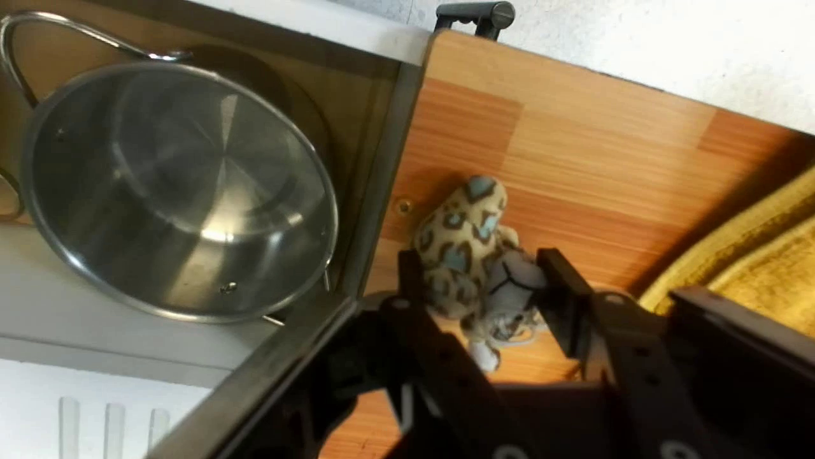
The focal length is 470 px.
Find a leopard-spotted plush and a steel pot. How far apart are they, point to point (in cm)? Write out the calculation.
Leopard-spotted plush: pixel (462, 240), depth: about 15.4 cm
Steel pot: pixel (179, 198), depth: about 24.9 cm
Gap across the image: about 14.1 cm
Depth gap = 24.9 - 15.4 = 9.5 cm
Distance = sqrt(gap across the image^2 + depth gap^2) = sqrt(14.1^2 + 9.5^2) = 17.0 cm
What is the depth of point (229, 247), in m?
0.254
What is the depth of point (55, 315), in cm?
21.0
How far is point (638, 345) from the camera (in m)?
0.094
